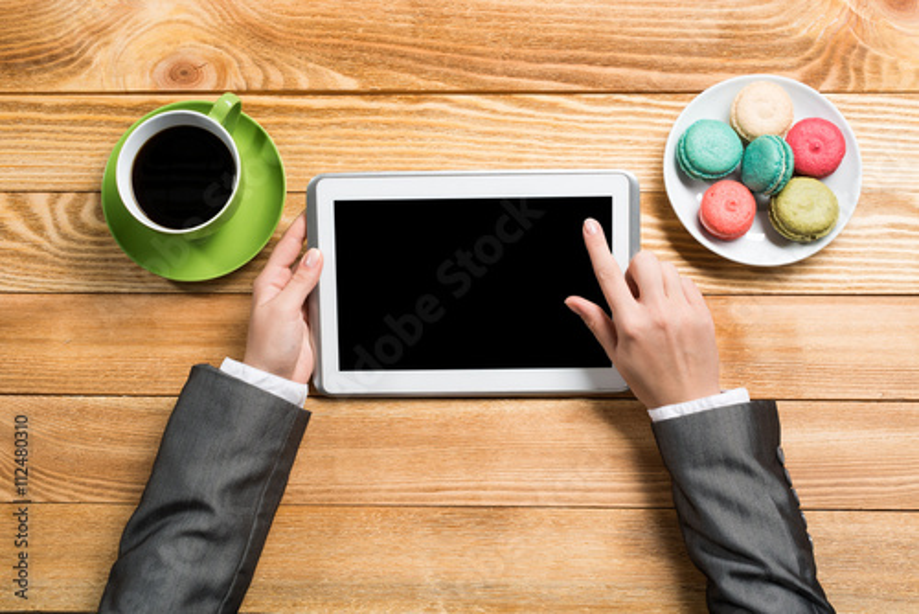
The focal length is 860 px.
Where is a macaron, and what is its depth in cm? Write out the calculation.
Location: (804, 210)
Edge pixels: (769, 219), (837, 201)
Size in the image = √((837 − 769)² + (219 − 201)²) = 70 px
True size ≈ 5.4 cm
Depth = focal length × true size ÷ size in the image = 860 × 5.4 ÷ 70 = 66.3 cm
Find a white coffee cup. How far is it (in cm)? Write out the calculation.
Location: (201, 122)
Edge pixels: (144, 225), (232, 94)
Size in the image = √((232 − 144)² + (225 − 94)²) = 158 px
True size ≈ 11.9 cm
Depth = focal length × true size ÷ size in the image = 860 × 11.9 ÷ 158 = 64.8 cm
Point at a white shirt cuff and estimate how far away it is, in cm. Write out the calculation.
Location: (699, 405)
Edge pixels: (647, 414), (748, 394)
Size in the image = √((748 − 647)² + (414 − 394)²) = 103 px
True size ≈ 7.9 cm
Depth = focal length × true size ÷ size in the image = 860 × 7.9 ÷ 103 = 66.0 cm
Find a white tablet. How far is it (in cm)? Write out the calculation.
Location: (462, 282)
Edge pixels: (311, 296), (627, 263)
Size in the image = √((627 − 311)² + (296 − 263)²) = 318 px
True size ≈ 25.3 cm
Depth = focal length × true size ÷ size in the image = 860 × 25.3 ÷ 318 = 68.4 cm
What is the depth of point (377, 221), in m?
0.68
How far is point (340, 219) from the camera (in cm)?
68.3
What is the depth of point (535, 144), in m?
0.72
